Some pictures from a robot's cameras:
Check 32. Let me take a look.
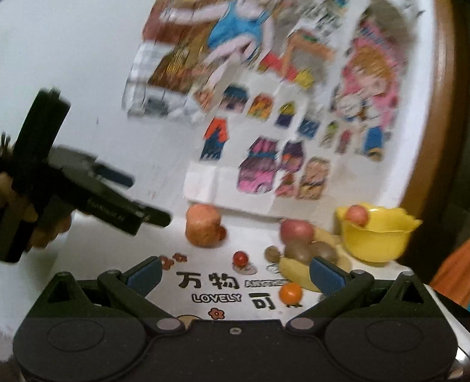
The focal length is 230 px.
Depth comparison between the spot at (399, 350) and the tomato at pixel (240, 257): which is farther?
The tomato at pixel (240, 257).
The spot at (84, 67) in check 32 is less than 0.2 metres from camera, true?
Nope.
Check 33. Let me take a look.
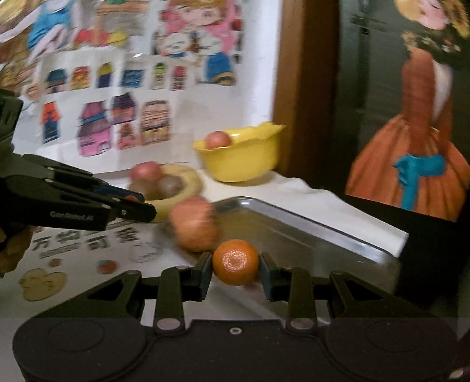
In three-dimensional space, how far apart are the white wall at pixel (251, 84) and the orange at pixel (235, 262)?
0.622 metres.
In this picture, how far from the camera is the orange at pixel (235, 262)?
0.129 metres.
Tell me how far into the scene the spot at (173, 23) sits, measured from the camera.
0.412 metres.
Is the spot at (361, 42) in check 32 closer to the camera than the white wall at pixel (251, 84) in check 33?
Yep.
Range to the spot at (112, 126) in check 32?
0.333 metres.
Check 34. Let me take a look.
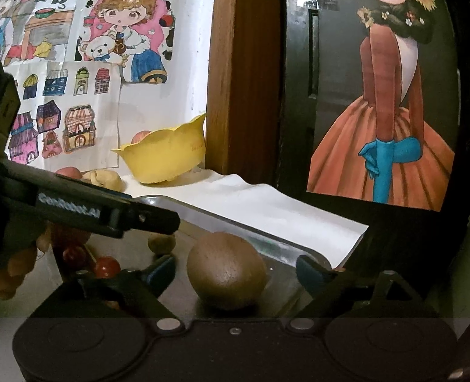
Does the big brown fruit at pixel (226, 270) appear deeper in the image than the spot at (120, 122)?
Nope.
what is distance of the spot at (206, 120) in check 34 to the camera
0.589 metres.
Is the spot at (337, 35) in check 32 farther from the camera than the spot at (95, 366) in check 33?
Yep.
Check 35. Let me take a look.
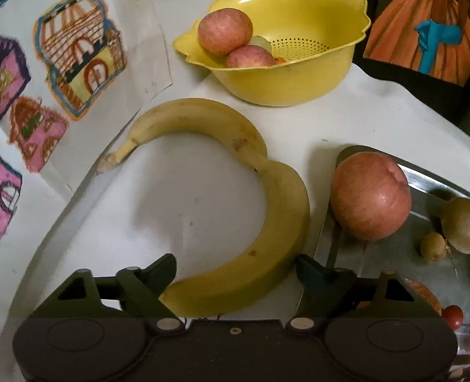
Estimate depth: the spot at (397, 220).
0.127 metres.
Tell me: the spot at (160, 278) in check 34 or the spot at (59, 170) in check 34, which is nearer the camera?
The spot at (160, 278) in check 34.
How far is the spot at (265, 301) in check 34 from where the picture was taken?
0.157 metres.
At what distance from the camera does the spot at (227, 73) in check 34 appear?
0.511 metres.
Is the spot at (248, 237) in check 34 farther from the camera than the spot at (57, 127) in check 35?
Yep.
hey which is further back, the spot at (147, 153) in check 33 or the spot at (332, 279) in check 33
The spot at (147, 153) in check 33.
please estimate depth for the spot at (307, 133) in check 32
0.448 metres.
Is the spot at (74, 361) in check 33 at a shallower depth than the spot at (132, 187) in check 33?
Yep.
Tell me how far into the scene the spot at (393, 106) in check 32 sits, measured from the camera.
0.501 metres.
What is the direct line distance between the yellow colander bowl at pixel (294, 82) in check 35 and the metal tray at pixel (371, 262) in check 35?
0.171 metres.
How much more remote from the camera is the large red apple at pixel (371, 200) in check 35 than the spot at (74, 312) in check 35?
0.081 metres.
